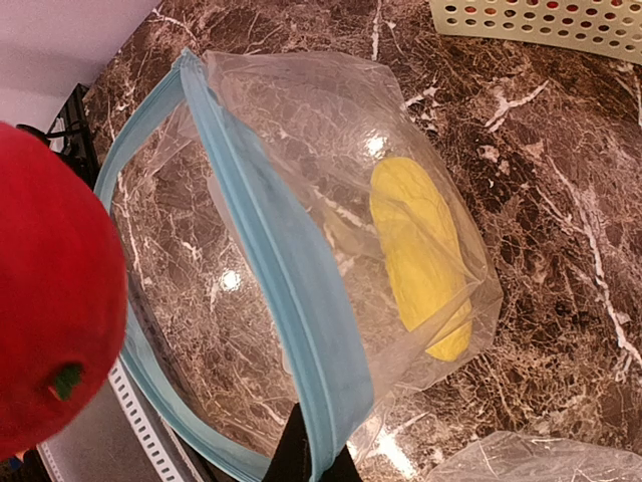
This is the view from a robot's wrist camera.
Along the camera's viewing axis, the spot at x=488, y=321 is 8.2 in out.
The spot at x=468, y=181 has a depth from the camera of 8.8 in.
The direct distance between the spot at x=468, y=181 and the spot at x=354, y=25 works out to 6.9 in.
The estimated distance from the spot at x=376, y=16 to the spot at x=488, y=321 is 10.7 in.
